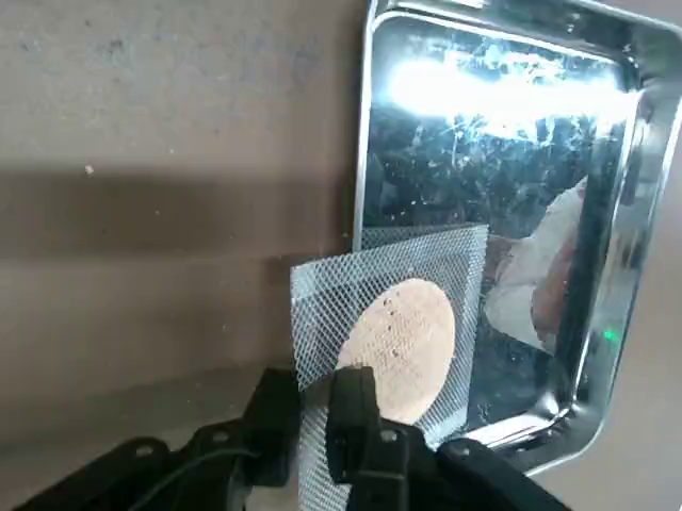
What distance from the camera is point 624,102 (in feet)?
0.78

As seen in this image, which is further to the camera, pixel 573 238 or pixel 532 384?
pixel 532 384

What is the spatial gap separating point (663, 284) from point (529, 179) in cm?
18.0

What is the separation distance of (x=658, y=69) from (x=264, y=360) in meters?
0.26

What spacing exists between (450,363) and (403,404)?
0.127ft

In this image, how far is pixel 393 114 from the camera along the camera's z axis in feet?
0.58

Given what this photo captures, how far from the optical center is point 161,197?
0.478 feet

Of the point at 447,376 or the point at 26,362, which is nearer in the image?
the point at 26,362

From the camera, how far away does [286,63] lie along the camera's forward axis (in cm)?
15.3

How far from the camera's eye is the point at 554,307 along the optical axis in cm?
25.9

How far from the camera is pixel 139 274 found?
0.15 metres

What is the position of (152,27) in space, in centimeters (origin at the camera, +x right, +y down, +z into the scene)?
(-6.2, -7.5, 13.2)

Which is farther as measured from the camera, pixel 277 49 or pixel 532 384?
pixel 532 384

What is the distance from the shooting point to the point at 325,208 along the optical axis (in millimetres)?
174

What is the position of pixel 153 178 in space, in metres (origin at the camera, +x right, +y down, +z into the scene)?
(-0.066, -0.028, 0.143)

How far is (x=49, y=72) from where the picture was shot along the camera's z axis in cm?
12.4

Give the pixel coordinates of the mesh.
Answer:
(461, 280)

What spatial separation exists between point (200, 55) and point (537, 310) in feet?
0.74
